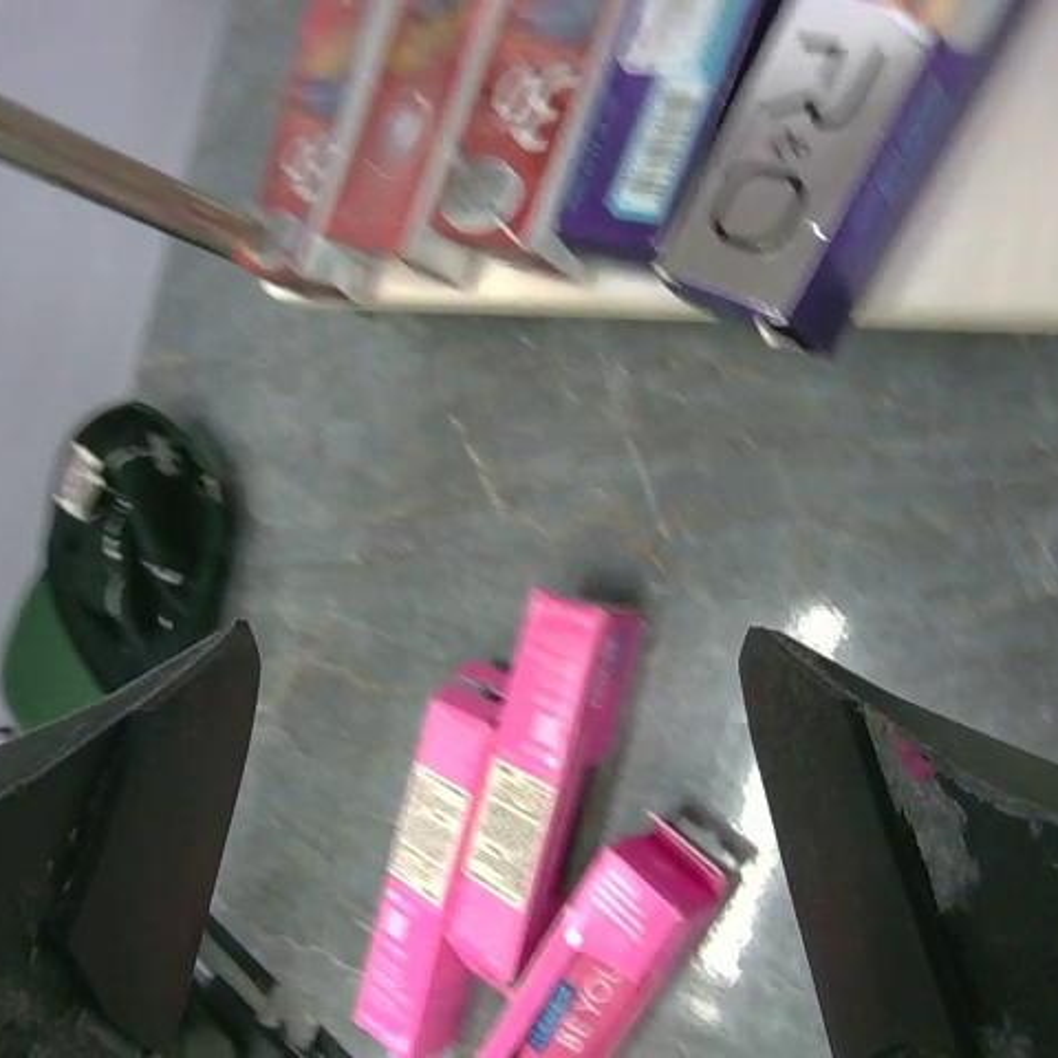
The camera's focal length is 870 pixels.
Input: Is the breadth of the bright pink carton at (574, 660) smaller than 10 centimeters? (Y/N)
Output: Y
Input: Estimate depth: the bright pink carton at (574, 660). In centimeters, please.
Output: 35.1 centimeters
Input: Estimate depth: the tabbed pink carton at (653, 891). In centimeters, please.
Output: 32.0 centimeters
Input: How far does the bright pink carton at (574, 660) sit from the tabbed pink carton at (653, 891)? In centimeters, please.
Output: 9.2 centimeters
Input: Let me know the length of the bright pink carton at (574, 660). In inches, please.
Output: 6.5 inches
